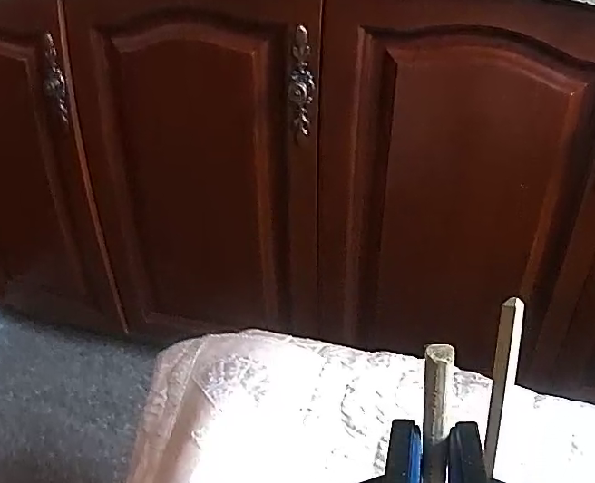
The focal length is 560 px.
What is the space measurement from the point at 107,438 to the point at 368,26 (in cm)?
82.5

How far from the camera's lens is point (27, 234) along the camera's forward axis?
1.018 meters

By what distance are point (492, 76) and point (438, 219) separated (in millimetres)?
217

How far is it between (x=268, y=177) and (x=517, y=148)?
0.340 m

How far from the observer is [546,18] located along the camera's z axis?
552 millimetres

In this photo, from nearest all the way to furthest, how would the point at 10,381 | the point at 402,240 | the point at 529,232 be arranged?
the point at 529,232 < the point at 402,240 < the point at 10,381

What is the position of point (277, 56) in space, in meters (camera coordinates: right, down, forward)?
(-0.032, -0.233, 0.683)

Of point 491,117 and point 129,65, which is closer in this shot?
point 491,117

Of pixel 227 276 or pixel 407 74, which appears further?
pixel 227 276

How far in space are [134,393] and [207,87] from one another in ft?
2.018

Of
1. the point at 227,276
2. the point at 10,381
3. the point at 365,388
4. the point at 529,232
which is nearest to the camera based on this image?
the point at 365,388

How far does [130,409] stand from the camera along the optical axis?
101.7 cm

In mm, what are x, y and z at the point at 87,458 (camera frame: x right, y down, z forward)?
(-407, 380, 931)

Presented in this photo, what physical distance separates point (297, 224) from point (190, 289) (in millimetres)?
262

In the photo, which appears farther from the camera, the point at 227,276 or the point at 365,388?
the point at 227,276

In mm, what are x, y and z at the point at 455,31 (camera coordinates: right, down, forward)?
(171, -248, 599)

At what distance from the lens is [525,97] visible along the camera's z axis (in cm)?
61.2

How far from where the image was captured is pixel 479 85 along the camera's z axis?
0.625 metres

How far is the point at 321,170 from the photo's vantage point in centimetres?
75.7

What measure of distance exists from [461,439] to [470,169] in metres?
0.632

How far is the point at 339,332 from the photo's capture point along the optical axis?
0.922m

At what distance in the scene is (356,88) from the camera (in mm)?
675

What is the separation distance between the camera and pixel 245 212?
836 mm
